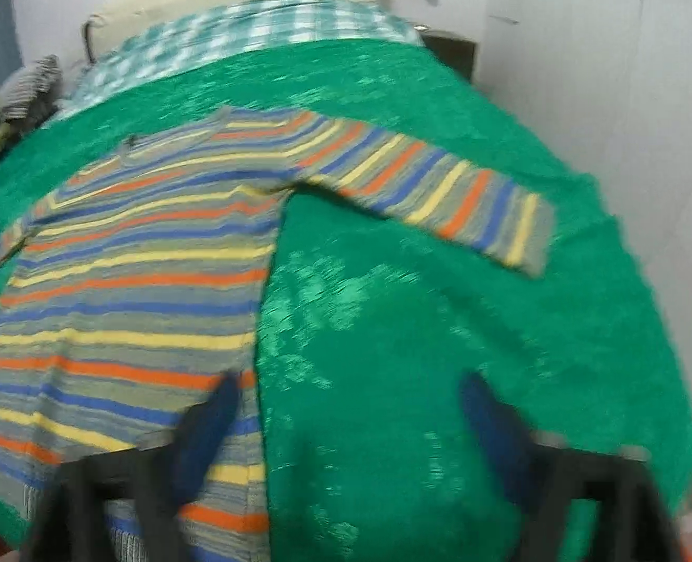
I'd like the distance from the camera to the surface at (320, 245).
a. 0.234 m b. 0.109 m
a
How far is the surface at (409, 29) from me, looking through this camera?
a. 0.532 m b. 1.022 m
b
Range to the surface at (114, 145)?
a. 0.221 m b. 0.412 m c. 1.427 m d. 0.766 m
b
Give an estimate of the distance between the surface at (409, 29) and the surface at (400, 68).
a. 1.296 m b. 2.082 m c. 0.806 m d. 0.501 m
c
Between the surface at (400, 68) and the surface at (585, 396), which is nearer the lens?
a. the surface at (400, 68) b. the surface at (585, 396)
b
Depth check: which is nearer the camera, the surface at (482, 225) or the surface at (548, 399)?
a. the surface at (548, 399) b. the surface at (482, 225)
a
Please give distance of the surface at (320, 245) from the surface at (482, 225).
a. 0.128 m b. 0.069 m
a
